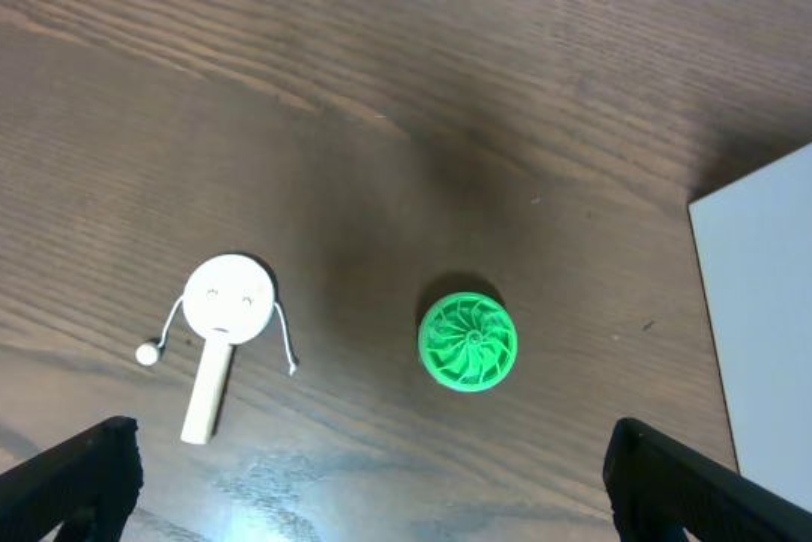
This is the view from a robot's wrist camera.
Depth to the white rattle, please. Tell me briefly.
About 0.268 meters.
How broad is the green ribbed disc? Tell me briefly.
Best guess: 0.052 meters.
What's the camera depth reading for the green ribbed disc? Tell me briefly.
It's about 0.252 meters away.
